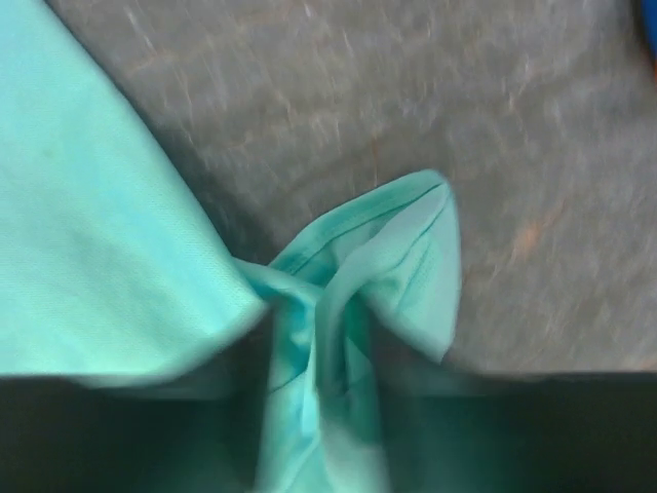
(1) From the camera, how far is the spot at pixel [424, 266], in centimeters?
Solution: 19.0 cm
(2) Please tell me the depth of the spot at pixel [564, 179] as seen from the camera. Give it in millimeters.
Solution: 219 mm
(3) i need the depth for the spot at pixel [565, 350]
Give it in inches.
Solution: 8.9 in
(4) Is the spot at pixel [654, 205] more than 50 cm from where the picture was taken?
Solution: no
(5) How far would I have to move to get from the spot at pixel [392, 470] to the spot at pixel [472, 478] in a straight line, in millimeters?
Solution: 36 mm
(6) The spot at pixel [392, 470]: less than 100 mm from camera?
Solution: yes
